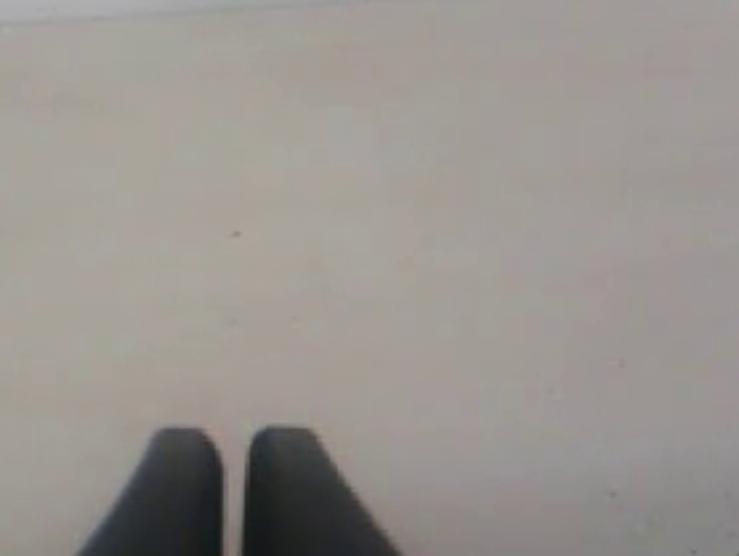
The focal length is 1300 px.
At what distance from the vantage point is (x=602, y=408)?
423 mm

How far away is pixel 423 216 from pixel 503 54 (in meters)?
0.157

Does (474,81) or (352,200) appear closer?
(352,200)

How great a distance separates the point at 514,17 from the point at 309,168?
187mm

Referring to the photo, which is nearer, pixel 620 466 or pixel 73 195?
pixel 620 466

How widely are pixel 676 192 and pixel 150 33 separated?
0.908ft

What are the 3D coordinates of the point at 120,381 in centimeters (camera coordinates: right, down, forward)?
(-8.2, 3.4, 42.6)

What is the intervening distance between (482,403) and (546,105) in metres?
0.213

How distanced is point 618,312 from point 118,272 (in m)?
0.179

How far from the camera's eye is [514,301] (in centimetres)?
46.9

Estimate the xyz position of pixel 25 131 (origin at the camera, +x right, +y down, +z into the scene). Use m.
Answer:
(-0.152, -0.065, 0.566)

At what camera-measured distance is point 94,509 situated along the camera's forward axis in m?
0.378

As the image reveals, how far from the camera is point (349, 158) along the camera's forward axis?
550 mm

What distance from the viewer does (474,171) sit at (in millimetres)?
544

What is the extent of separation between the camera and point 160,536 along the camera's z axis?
0.304 ft

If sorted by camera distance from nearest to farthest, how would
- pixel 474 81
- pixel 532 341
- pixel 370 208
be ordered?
pixel 532 341 < pixel 370 208 < pixel 474 81

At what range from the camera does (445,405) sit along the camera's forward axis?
16.56 inches

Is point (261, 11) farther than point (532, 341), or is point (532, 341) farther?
point (261, 11)

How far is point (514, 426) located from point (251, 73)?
27.0 cm

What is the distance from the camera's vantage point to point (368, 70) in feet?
2.036

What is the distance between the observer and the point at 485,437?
40.9 cm

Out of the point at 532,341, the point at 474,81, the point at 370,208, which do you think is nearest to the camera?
the point at 532,341

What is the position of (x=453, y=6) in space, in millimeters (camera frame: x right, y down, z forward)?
(43, -142, 688)
